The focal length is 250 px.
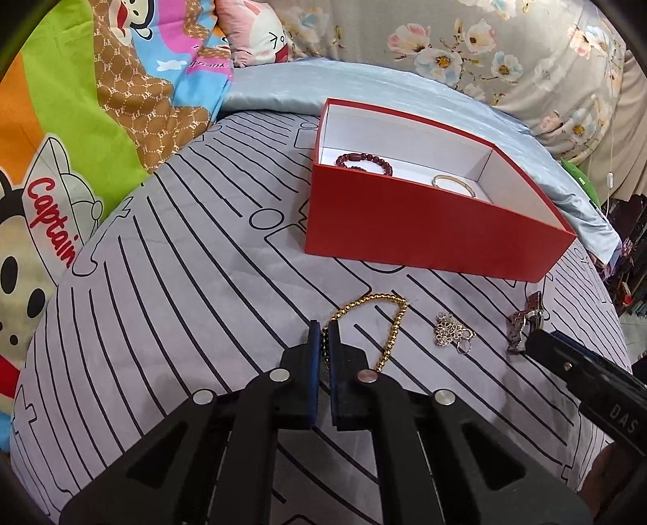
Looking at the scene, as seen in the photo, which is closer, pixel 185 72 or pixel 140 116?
pixel 140 116

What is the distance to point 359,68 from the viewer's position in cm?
77.2

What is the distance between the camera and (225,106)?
1.119 ft

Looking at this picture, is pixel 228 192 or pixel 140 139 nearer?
pixel 228 192

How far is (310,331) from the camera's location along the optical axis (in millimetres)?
114

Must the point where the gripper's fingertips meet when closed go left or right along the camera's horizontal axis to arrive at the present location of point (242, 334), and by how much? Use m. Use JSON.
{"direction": "left", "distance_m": 0.043}

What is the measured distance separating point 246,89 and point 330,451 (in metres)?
0.504

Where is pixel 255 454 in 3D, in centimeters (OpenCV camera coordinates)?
(-1.6, 4.5, 4.4)

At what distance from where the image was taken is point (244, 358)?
11.6 centimetres

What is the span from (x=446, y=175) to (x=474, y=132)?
0.849 feet

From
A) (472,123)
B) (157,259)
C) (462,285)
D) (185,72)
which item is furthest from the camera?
(472,123)

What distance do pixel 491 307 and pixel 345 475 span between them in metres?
0.152

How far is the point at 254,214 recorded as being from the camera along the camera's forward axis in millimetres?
184

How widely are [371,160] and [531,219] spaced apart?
19.2 centimetres

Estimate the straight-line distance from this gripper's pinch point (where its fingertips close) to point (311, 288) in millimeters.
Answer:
27

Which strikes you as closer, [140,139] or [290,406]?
[290,406]

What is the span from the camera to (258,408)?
61 millimetres

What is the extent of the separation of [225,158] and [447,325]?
261mm

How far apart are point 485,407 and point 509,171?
0.860 ft

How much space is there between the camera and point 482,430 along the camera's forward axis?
4.7 cm

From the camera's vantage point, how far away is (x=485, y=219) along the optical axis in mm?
129

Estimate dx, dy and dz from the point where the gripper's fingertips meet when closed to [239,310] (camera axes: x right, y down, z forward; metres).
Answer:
(-0.047, -0.008, 0.002)

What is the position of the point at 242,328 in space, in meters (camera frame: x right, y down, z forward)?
(-0.044, 0.035, 0.126)

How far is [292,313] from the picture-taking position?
13.7 cm

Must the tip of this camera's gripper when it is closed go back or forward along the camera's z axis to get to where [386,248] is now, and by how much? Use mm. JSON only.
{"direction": "forward", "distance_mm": 27}

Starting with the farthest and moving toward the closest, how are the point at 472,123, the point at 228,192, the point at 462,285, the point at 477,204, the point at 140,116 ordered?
the point at 472,123
the point at 140,116
the point at 228,192
the point at 462,285
the point at 477,204

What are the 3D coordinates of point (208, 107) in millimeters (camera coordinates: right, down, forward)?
(-186, -251, 315)
